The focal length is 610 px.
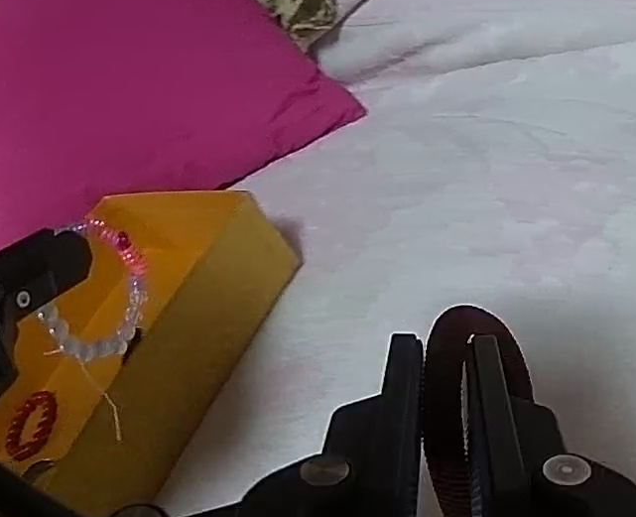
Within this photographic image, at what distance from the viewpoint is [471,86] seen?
480 millimetres

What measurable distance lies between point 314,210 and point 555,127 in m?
0.179

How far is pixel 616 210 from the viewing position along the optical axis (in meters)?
0.295

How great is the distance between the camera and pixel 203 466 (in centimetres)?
30.7

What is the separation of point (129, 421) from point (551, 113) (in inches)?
13.21

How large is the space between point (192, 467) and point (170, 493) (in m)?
0.020

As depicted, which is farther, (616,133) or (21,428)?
(21,428)

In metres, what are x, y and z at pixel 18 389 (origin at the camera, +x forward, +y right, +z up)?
(0.431, -0.238, -0.106)

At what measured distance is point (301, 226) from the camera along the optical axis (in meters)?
0.425

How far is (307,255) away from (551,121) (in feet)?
0.623

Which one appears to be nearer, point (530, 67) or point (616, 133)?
point (616, 133)

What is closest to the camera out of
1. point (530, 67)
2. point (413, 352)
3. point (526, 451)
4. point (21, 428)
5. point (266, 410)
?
point (526, 451)

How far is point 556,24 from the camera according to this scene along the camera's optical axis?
18.26 inches

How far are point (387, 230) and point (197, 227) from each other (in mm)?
137

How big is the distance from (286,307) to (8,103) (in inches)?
13.32

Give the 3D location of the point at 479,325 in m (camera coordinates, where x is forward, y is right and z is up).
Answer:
(0.125, 0.034, -0.015)

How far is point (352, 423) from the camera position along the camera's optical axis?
96 mm

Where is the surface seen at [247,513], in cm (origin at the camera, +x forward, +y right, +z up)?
(7.5, -1.0, -3.3)

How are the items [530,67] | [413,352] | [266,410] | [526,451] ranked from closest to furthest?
[526,451] < [413,352] < [266,410] < [530,67]

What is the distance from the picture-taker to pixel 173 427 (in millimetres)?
321

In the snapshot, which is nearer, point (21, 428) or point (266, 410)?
point (266, 410)

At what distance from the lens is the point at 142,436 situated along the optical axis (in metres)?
0.307

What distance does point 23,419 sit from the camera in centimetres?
42.2
